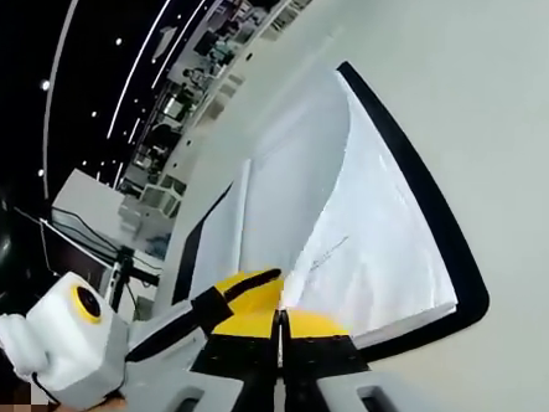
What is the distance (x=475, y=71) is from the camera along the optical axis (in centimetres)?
12.6

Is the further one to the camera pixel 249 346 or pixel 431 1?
pixel 431 1

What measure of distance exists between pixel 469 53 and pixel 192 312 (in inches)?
11.12

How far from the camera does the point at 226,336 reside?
80 millimetres

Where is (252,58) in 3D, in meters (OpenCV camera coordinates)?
(-0.202, -1.327, 2.099)

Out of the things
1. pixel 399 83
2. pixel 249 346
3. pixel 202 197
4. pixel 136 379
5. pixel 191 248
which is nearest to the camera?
pixel 249 346

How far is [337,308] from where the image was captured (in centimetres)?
14.5

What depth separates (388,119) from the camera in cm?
18.9

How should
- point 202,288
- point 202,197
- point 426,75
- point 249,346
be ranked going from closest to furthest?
point 249,346, point 426,75, point 202,288, point 202,197

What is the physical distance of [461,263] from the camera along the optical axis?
0.101 m

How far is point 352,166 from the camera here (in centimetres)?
19.2

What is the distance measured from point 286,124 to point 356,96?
0.128 meters

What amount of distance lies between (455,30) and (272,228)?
26.1 cm

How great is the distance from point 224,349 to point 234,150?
521 millimetres

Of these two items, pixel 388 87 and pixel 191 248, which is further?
pixel 191 248

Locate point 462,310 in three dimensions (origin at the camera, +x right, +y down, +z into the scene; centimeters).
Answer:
(8.6, 4.9, 9.0)

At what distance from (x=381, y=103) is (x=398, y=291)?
0.532ft

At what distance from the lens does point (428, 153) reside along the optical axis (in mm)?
146

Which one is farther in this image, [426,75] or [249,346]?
[426,75]

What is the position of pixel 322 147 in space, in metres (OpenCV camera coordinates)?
(0.047, -0.057, 0.245)

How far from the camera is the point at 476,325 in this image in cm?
8.2

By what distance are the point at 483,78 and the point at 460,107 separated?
0.101 feet

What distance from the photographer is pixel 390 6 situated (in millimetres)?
260
